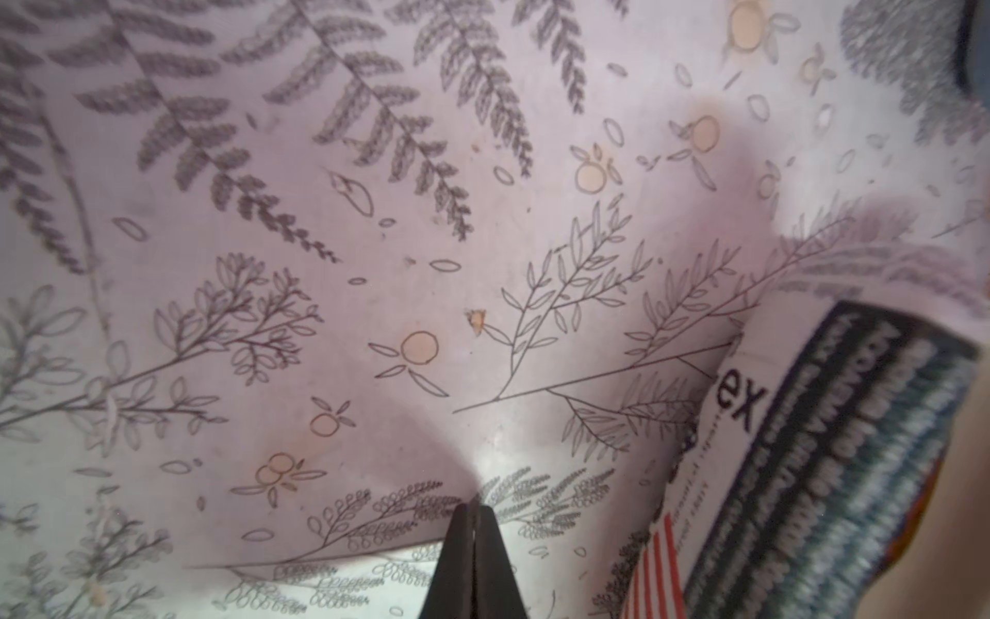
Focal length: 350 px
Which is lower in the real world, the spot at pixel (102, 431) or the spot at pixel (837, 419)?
It's the spot at pixel (102, 431).
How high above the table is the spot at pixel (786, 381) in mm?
It's 29 millimeters up.
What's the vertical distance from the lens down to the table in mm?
It's 79 millimeters up.
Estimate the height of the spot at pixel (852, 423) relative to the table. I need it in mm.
Its height is 42 millimeters.
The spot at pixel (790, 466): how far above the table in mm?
Its height is 37 millimeters.
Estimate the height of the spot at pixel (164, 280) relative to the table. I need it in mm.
It's 0 millimeters up.
